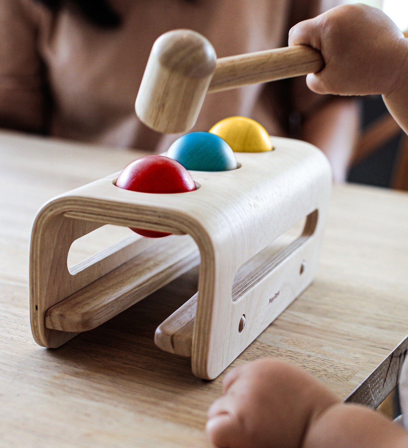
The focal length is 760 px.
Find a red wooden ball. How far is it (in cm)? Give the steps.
Location: (156, 181)
Endpoints: (130, 228), (177, 162)
Span in pixels = √((177 - 130)² + (228 - 162)²) = 81 px
Physical span ≈ 5.3 cm
Depth = focal length × physical span / span in pixels = 760 × 5.3 / 81 = 49.7 cm
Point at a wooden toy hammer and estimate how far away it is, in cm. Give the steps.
Location: (205, 74)
Endpoints: (138, 93), (317, 51)
Span in pixels = √((317 - 138)² + (93 - 51)²) = 184 px
Physical span ≈ 11.1 cm
Depth = focal length × physical span / span in pixels = 760 × 11.1 / 184 = 45.8 cm
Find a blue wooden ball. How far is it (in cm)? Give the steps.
Location: (203, 152)
Endpoints: (170, 146), (236, 160)
Span in pixels = √((236 - 170)² + (160 - 146)²) = 67 px
Physical span ≈ 4.9 cm
Depth = focal length × physical span / span in pixels = 760 × 4.9 / 67 = 55.6 cm
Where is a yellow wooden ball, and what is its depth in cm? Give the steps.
Location: (243, 134)
Endpoints: (214, 124), (271, 144)
Span in pixels = √((271 - 214)² + (144 - 124)²) = 60 px
Physical span ≈ 5.0 cm
Depth = focal length × physical span / span in pixels = 760 × 5.0 / 60 = 63.3 cm
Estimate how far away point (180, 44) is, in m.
0.43
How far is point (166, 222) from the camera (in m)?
0.46
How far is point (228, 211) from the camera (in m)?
0.49
